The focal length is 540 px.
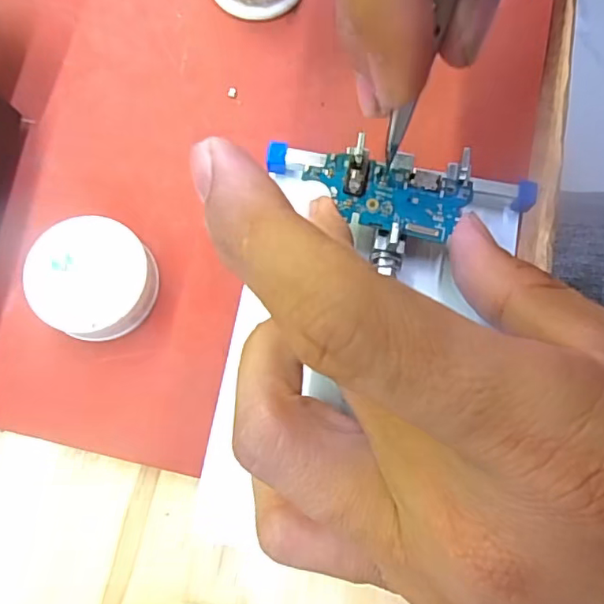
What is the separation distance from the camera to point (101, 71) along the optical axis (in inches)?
7.35

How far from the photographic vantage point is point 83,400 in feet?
0.518

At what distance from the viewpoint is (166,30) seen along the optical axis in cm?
19.1

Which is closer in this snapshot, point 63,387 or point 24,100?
point 63,387

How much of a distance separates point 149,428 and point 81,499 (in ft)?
0.097

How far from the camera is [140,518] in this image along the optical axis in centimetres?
15.7

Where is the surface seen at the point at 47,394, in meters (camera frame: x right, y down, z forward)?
(-0.074, 0.027, 0.158)

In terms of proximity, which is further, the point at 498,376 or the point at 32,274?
the point at 32,274

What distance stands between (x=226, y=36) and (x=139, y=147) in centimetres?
5.2

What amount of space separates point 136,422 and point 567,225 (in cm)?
26.8

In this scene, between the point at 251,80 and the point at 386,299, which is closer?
the point at 386,299

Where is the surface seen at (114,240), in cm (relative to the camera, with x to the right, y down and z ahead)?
(-5.5, -1.8, 15.9)

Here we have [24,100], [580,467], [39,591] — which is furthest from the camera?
[24,100]

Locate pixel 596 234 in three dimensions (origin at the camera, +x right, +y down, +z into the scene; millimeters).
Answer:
(171, -39, 309)

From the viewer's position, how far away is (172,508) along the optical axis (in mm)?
157

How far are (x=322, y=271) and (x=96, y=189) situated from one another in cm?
12.1

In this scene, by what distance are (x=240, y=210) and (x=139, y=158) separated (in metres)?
0.101

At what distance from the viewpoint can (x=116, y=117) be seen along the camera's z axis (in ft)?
0.596

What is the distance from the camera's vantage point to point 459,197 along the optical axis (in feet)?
0.514

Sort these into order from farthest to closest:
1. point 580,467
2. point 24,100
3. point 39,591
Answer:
point 24,100
point 39,591
point 580,467

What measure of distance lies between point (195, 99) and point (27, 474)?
13.0cm

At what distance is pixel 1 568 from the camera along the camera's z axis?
0.505 ft

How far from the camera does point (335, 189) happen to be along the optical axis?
0.508ft
